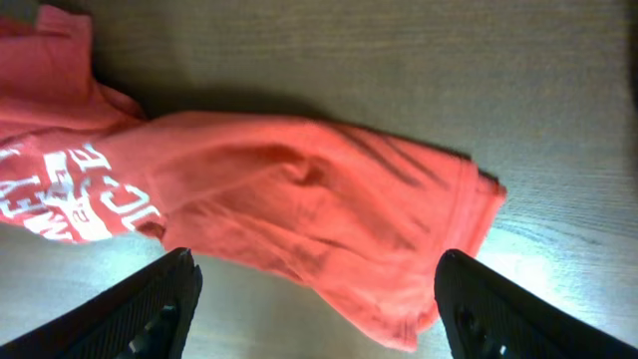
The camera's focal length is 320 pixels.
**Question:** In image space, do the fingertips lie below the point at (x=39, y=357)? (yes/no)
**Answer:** No.

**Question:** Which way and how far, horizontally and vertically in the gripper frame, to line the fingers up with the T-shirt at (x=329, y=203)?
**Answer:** Shift 1 centimeter right and 8 centimeters down.

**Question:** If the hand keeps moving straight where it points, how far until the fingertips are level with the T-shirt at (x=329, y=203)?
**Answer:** Around 21 centimeters forward.

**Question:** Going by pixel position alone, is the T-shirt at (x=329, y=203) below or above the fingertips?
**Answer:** The T-shirt at (x=329, y=203) appears above the fingertips in the image.

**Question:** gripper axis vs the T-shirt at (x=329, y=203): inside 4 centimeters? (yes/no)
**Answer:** no

